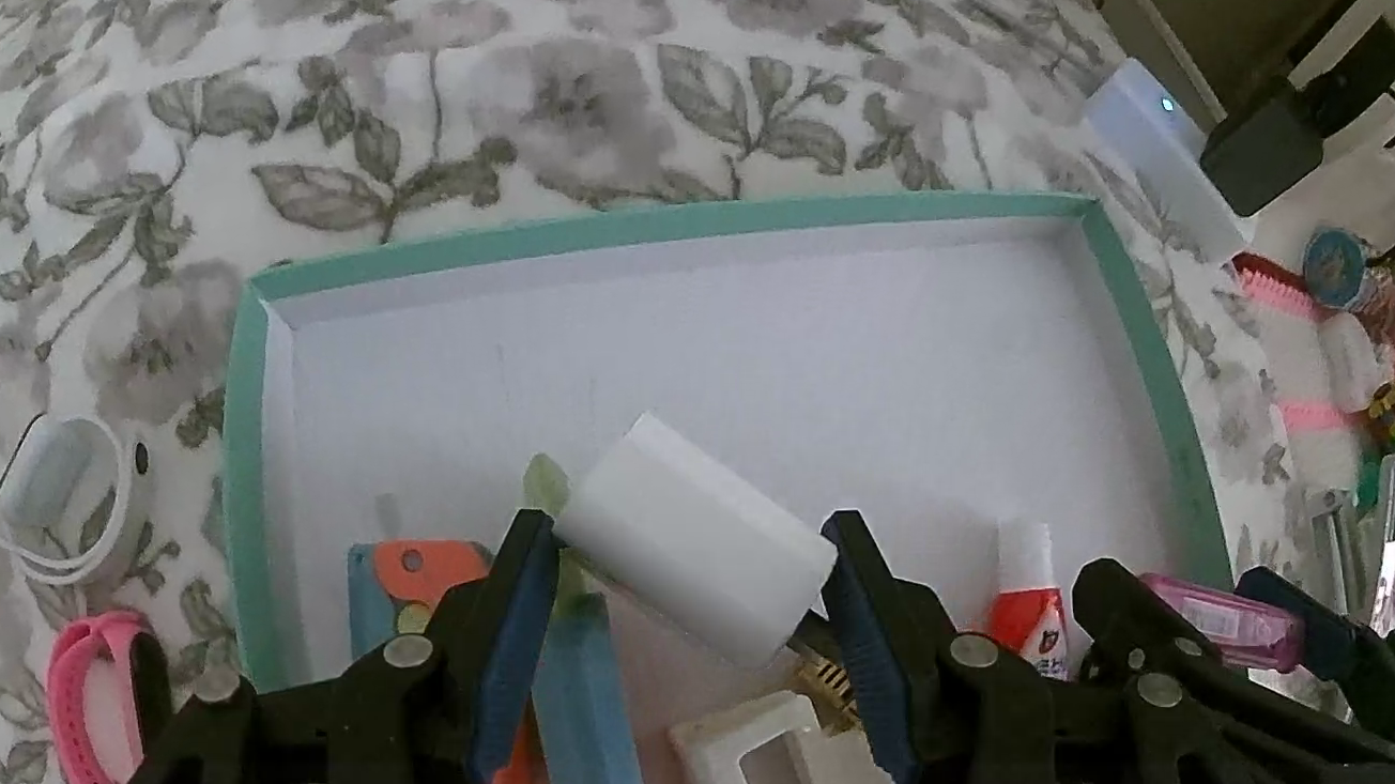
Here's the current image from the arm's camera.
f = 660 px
### If the lighter were pushed sideways until it fit snugly against the blue bar, which way would it travel in the photo, right or left?
left

### For the lighter to have a smaller x coordinate than the blue bar, which way must the x-axis increase across the image: left or right?
left

### If the robot must leave behind whichever item appears nearer the top of the photo, which of the blue bar or the white charger block @ (698,556) does it take?
the blue bar

